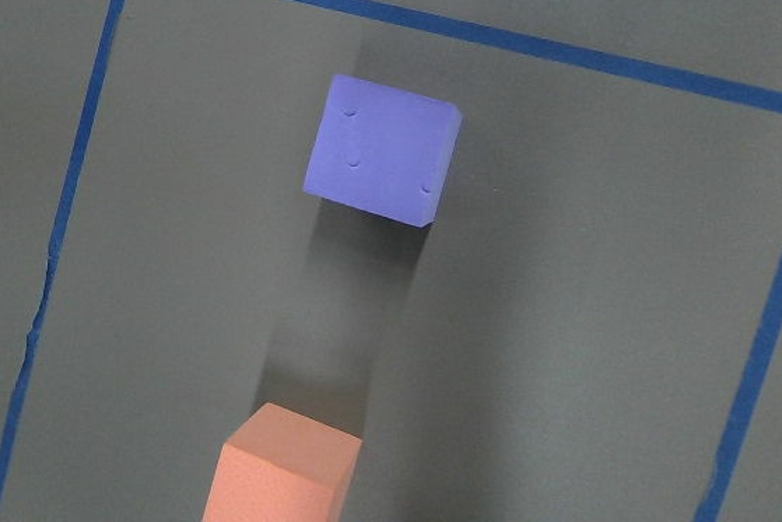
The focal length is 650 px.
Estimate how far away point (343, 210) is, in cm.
37.6
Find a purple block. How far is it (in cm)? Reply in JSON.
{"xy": [382, 151], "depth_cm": 30.7}
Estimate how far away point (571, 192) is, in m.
0.346
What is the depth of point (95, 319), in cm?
41.7
